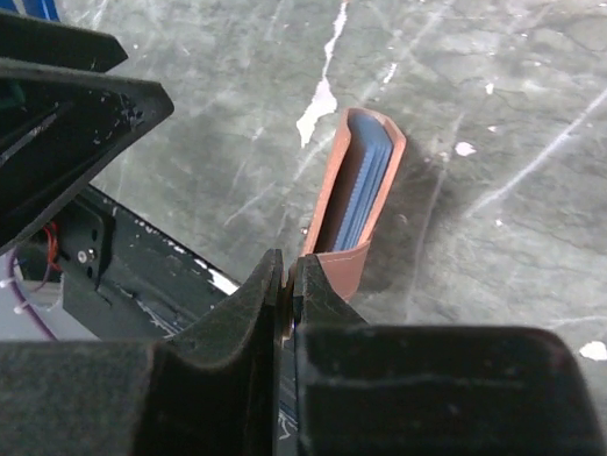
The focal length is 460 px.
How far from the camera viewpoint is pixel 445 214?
22.3 centimetres

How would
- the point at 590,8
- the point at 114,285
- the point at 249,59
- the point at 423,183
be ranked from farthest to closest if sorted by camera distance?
the point at 114,285 → the point at 249,59 → the point at 423,183 → the point at 590,8

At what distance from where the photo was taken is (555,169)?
19.4cm

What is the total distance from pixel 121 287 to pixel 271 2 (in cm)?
24.4

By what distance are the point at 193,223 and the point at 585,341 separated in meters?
0.238

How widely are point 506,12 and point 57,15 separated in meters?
0.329

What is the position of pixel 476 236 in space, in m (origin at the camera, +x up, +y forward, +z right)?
(-0.004, 0.218, 0.083)

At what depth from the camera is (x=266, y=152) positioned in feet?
0.891

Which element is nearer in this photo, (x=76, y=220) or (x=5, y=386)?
(x=5, y=386)

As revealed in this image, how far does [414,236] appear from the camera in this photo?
0.768 ft

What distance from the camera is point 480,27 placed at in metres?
0.196

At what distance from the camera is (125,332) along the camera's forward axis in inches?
14.75

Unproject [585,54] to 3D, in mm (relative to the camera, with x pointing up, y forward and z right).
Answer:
(71, 179, 115)

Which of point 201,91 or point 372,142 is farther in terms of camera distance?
point 201,91

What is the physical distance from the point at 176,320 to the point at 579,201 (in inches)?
10.70

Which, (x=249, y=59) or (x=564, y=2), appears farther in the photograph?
(x=249, y=59)

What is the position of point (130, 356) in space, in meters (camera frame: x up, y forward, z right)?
(-0.009, 0.034, -0.012)

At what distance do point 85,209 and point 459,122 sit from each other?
291 mm

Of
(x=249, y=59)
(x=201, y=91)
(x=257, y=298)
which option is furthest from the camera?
(x=201, y=91)

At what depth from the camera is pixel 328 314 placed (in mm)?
92

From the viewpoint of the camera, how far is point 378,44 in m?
0.222

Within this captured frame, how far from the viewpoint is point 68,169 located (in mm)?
161

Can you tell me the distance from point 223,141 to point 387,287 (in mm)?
135
